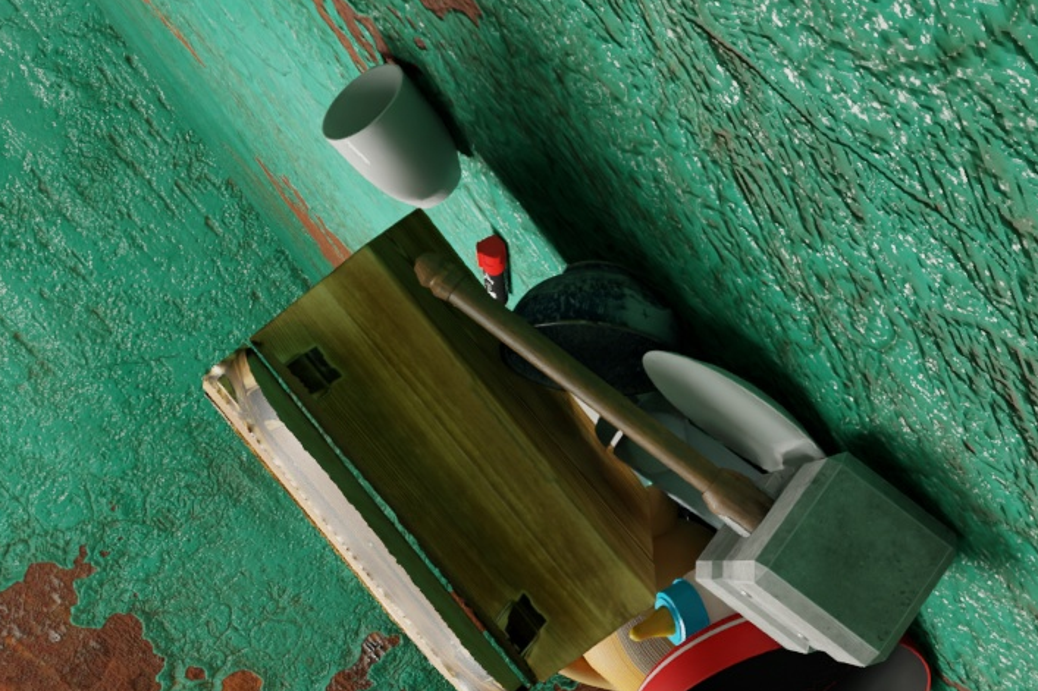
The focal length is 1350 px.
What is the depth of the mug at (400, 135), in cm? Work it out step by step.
Endpoints: (348, 83), (445, 199)
Actual span: about 10.9 cm
Apparent span = sqrt((445 - 348)^2 + (199 - 83)^2) = 151 px
Distance from the camera = focal length * actual span / apparent span = 1350 * 10.9 / 151 = 97.5 cm
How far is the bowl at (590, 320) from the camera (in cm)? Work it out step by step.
Endpoints: (502, 350), (675, 349)
Actual span: about 10.7 cm
Apparent span = sqrt((675 - 502)^2 + (350 - 349)^2) = 173 px
Distance from the camera = focal length * actual span / apparent span = 1350 * 10.7 / 173 = 83.5 cm
